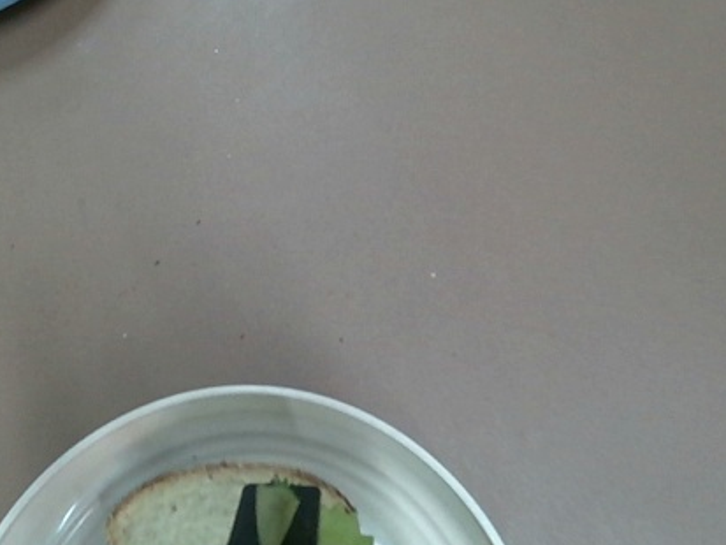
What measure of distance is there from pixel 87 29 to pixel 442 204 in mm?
202

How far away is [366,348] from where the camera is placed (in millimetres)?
270

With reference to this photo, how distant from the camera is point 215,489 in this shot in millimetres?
198

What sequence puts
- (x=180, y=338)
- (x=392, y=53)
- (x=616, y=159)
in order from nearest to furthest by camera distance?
(x=180, y=338), (x=616, y=159), (x=392, y=53)

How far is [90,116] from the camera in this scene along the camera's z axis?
318mm

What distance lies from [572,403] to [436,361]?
0.174ft

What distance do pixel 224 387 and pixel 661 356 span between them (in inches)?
6.56

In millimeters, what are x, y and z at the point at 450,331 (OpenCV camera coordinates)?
(35, 23, 272)

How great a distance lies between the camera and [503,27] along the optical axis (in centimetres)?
32.5

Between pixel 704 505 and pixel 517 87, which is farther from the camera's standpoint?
pixel 517 87

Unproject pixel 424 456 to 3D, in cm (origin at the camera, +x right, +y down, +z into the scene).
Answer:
(2.1, 6.3, 23.3)

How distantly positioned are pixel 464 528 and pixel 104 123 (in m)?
0.238

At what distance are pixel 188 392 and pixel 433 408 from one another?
0.302ft

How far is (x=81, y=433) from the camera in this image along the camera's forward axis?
26.2 cm

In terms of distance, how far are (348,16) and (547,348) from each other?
0.605ft

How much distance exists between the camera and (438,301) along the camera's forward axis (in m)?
0.277

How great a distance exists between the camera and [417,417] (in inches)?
10.24

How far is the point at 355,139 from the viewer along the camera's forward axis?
0.306 metres

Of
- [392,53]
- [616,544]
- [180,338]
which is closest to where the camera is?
[616,544]

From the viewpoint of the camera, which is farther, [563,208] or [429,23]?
[429,23]

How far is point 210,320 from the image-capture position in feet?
0.910

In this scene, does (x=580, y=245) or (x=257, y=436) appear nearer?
(x=257, y=436)

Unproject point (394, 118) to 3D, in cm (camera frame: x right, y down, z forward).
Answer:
(1.4, -6.9, 31.0)
